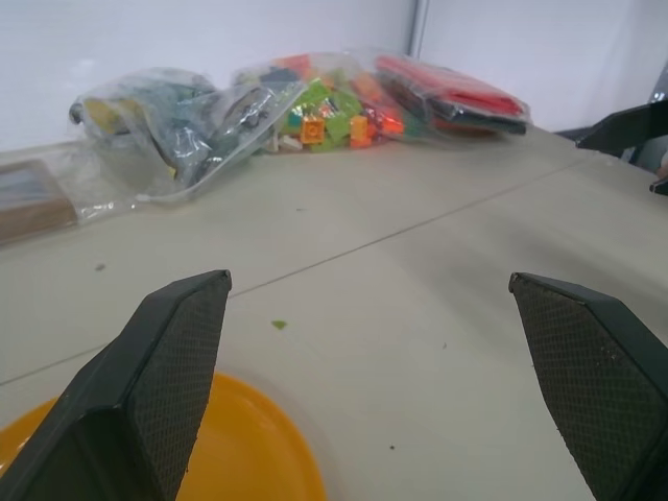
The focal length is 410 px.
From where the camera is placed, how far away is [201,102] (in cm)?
46.0

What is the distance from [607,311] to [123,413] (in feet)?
0.269

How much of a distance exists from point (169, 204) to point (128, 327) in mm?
403

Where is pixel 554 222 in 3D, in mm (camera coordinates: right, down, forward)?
(252, -32, 474)

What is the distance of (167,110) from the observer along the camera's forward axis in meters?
0.444

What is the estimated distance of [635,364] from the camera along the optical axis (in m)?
0.063

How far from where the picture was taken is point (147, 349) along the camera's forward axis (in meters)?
0.065

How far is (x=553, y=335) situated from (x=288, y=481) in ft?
0.590

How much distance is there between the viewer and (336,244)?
406 mm

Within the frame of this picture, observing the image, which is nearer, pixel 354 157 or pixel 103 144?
pixel 103 144

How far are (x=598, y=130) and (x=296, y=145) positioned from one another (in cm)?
35.4

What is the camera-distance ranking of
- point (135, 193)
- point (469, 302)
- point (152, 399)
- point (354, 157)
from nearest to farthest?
point (152, 399), point (469, 302), point (135, 193), point (354, 157)

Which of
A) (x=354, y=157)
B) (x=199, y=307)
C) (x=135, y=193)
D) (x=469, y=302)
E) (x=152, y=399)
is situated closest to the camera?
(x=152, y=399)

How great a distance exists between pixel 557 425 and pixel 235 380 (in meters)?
0.205

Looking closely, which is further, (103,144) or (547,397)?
(103,144)

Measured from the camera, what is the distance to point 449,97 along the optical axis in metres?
0.590

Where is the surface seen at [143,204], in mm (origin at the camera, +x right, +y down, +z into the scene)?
(-203, -49, 434)

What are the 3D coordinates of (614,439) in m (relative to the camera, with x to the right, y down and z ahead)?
(0.045, 0.031, 0.067)

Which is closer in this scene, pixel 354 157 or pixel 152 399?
pixel 152 399

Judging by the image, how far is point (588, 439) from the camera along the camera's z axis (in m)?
0.073

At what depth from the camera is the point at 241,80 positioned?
0.611 meters

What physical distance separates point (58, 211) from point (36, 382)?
19.0 cm

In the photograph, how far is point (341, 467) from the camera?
233 millimetres
